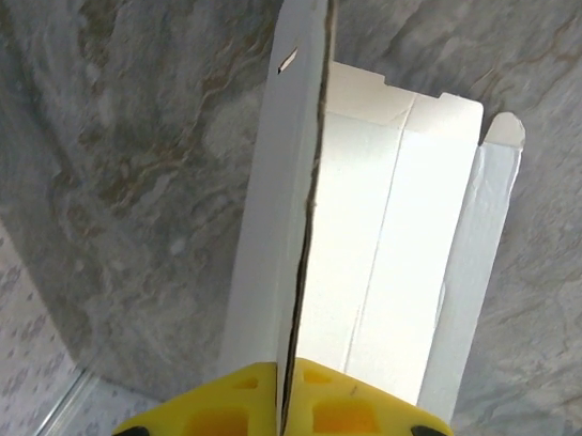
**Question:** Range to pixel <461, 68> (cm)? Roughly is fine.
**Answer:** About 25 centimetres

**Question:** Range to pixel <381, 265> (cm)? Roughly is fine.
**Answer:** About 24 centimetres

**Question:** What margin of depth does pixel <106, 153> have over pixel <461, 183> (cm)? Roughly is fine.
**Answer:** About 14 centimetres

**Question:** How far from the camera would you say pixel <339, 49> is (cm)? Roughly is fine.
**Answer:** About 26 centimetres

